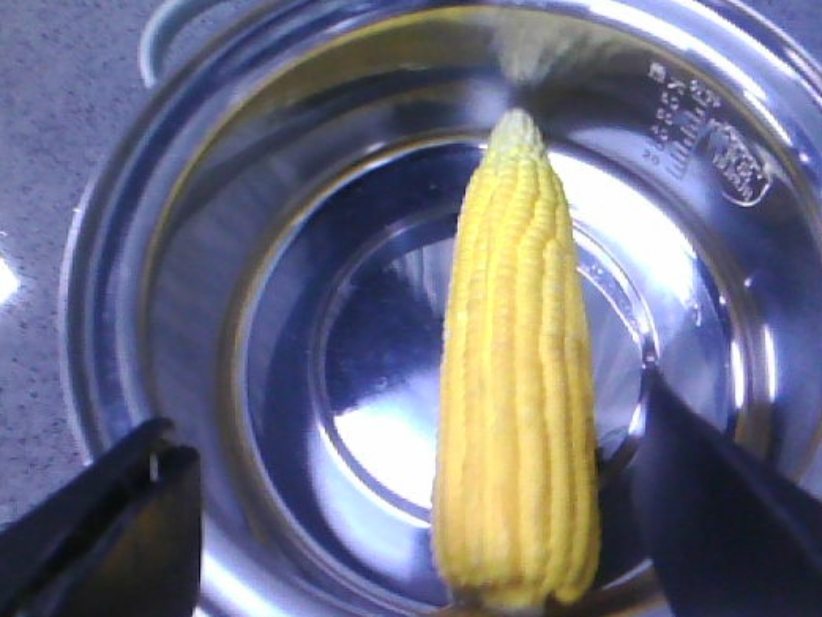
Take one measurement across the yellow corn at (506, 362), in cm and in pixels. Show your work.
Actual size ≈ 4.7 cm
Edges: (442, 362), (590, 362)
Size in the image = 590 - 442 = 148 px
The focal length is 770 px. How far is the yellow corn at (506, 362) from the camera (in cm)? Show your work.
Depth = focal length * actual size / size in the image = 770 * 4.7 / 148 = 24.5 cm
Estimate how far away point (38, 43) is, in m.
0.45
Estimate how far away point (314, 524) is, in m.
0.27
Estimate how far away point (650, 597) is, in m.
0.19
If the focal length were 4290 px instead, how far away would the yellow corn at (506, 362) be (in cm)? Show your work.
Depth = focal length * actual size / size in the image = 4290 * 4.7 / 148 = 136.2 cm
